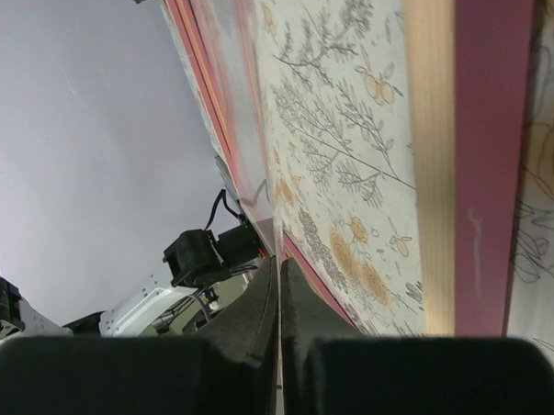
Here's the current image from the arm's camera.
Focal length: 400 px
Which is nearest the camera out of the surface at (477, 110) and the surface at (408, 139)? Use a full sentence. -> Of the surface at (477, 110) and the surface at (408, 139), the camera is closer to the surface at (477, 110).
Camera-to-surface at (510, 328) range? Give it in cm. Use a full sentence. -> The camera depth at the surface at (510, 328) is 13.2 centimeters.
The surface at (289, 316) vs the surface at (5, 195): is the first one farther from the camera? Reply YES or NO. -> NO
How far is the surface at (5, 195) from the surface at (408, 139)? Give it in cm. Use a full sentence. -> Measured point to point, the surface at (5, 195) and the surface at (408, 139) are 87.9 centimeters apart.
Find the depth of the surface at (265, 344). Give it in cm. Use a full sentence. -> Seen from the camera, the surface at (265, 344) lies at a depth of 6.9 centimeters.
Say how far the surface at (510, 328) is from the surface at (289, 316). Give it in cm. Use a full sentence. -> The straight-line distance between the surface at (510, 328) and the surface at (289, 316) is 9.0 centimeters.
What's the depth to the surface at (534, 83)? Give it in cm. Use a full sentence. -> The distance between the lens and the surface at (534, 83) is 8.8 centimeters.
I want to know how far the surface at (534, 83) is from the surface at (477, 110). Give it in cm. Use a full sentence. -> The surface at (534, 83) and the surface at (477, 110) sit about 1.6 centimeters from each other.
